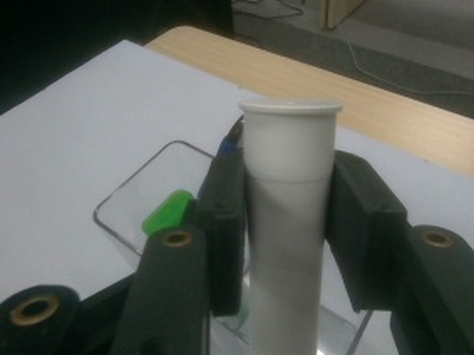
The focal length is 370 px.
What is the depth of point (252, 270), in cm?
8.5
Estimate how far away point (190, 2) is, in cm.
124.0
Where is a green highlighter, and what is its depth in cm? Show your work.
Location: (164, 216)
Opposite edges: (148, 235), (190, 194)
Apparent size = sqrt((190 - 148)^2 + (235 - 194)^2) = 59 px
True size: about 2.3 cm
Distance from the camera = focal length * true size / apparent size = 370 * 2.3 / 59 = 14.4 cm
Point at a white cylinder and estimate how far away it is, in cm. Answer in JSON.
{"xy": [290, 124], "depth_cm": 7.1}
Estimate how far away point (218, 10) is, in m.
1.371
